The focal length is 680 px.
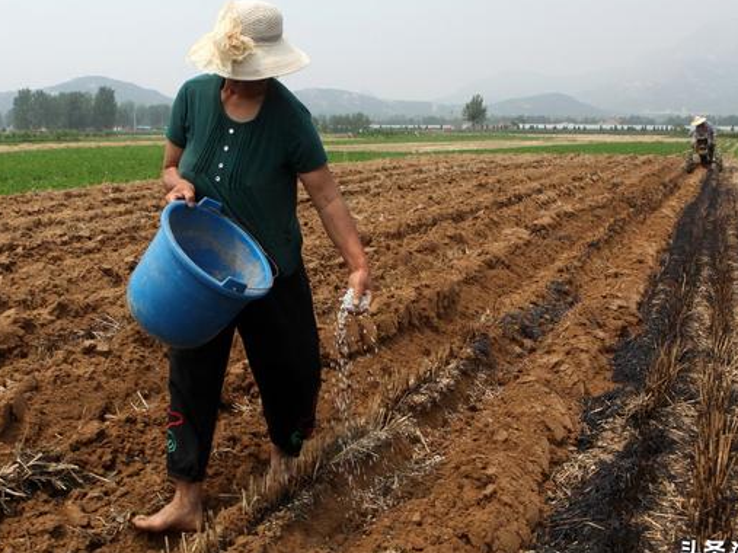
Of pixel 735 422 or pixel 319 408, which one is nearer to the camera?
pixel 735 422

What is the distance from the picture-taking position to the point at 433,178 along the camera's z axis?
14997 millimetres

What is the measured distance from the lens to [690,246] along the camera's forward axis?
8.30 metres

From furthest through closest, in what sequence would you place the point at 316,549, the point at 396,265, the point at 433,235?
1. the point at 433,235
2. the point at 396,265
3. the point at 316,549

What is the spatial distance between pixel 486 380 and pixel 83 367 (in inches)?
94.6

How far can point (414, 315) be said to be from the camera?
509 centimetres

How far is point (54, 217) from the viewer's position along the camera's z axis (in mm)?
9004

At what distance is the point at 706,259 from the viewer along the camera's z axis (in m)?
7.50

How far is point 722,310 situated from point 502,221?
3.91 metres

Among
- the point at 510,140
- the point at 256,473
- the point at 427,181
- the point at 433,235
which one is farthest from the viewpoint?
the point at 510,140

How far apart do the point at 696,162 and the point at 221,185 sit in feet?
67.3

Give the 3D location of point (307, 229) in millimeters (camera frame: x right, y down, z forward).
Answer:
(-726, -566, 8164)

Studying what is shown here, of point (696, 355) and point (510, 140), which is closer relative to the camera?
point (696, 355)

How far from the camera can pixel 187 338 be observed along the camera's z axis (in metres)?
2.41

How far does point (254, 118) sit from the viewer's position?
260cm

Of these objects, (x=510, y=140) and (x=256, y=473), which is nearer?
(x=256, y=473)

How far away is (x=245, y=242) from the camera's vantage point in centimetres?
258

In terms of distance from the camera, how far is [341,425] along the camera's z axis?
3466mm

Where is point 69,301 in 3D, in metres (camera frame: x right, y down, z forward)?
(-2.12, 0.18, 4.93)

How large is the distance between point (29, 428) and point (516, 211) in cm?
747

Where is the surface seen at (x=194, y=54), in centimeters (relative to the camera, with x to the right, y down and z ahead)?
(-65, -83, 257)

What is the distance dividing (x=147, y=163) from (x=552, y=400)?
2149 centimetres

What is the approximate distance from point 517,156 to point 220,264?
24963mm
